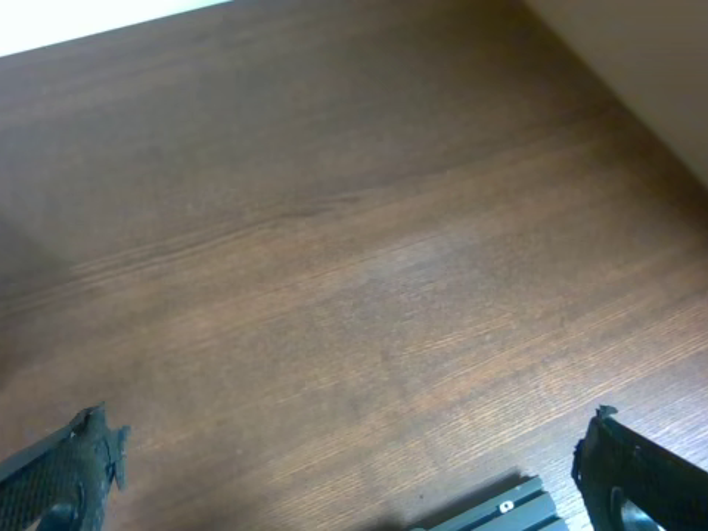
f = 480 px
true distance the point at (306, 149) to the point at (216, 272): 188mm
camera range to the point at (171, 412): 423mm
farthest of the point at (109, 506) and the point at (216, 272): the point at (216, 272)
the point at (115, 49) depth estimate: 667mm
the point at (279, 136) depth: 586mm
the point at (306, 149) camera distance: 575mm
